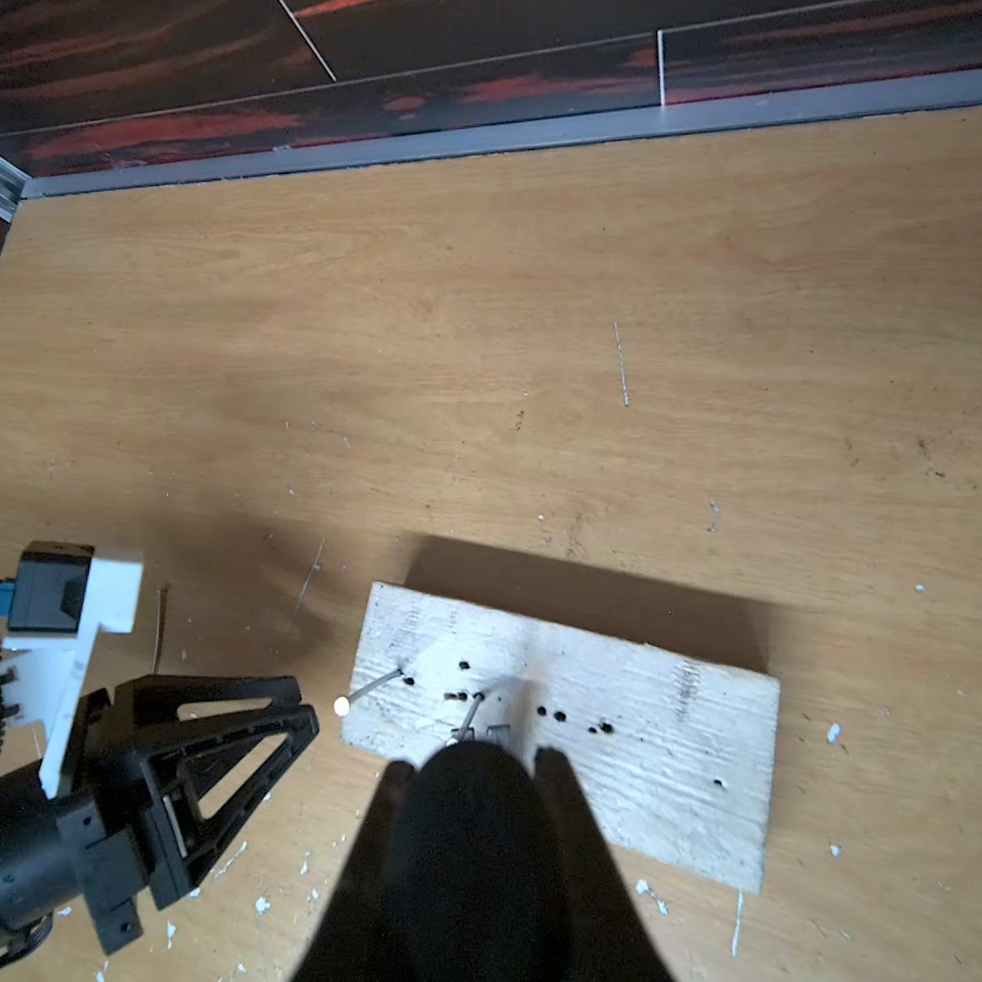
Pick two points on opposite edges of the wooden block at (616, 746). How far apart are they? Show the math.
Real span ≈ 19.7 cm
Edge pixels: (353, 678), (771, 787)
Span in the image = √((771 - 353)² + (787 - 678)²) = 432 px
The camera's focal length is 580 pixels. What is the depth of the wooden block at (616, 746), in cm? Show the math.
Depth = focal length · real span / span in the image = 580 · 19.7 / 432 = 26.4 cm
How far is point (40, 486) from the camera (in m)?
0.492
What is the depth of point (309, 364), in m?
0.425
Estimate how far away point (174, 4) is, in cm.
38.6
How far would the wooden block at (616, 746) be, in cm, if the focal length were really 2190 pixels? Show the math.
Depth = focal length · real span / span in the image = 2190 · 19.7 / 432 = 99.9 cm
